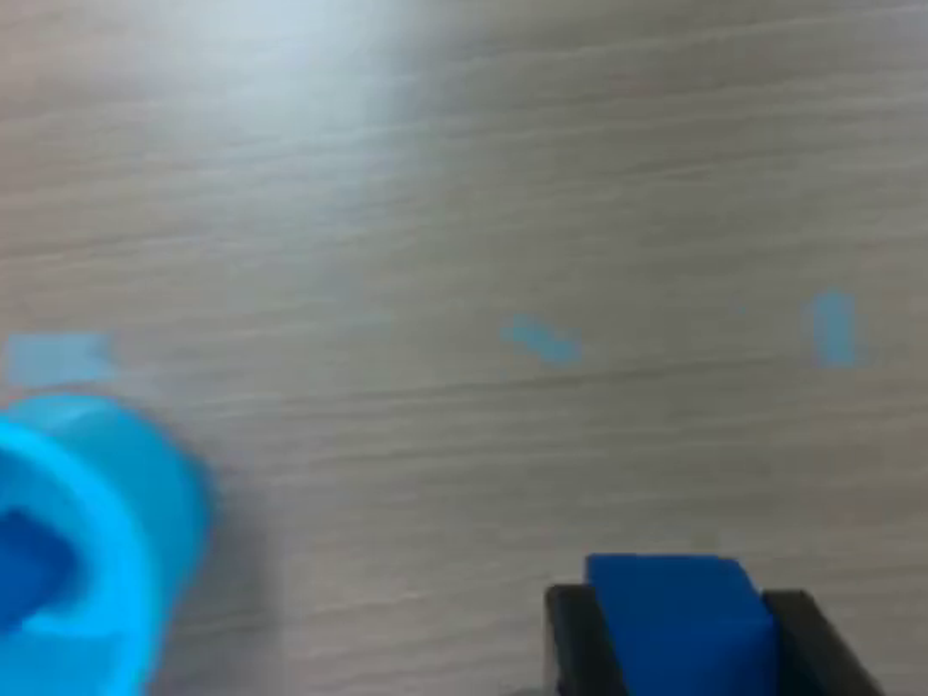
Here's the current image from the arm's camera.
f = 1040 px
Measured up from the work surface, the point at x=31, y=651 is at 2.0 centimetres.
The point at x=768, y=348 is 0.0 centimetres above the work surface.
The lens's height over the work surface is 33.4 centimetres.
